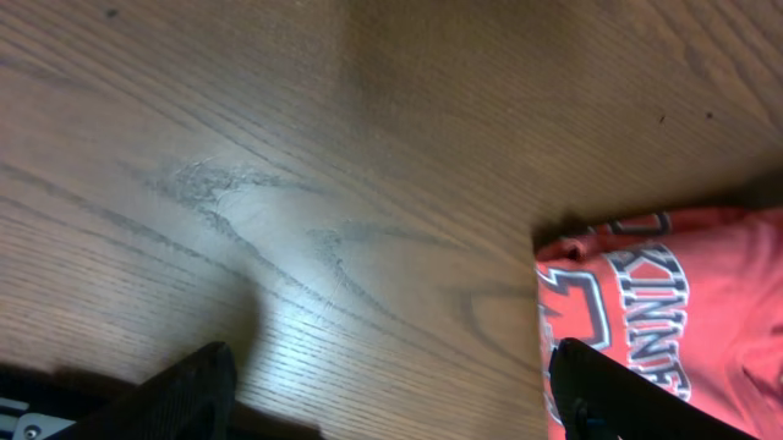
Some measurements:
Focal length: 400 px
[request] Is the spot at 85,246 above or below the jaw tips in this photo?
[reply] In the photo, the spot at 85,246 is above the jaw tips.
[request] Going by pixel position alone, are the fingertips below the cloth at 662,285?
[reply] Yes.
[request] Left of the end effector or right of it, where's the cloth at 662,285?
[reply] For the cloth at 662,285, it's right.
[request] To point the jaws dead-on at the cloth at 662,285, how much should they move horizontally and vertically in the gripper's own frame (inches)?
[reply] The gripper should go 6.7 in to the right and 2.9 in down.
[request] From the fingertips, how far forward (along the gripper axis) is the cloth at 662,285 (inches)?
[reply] Looks like 5.3 in.
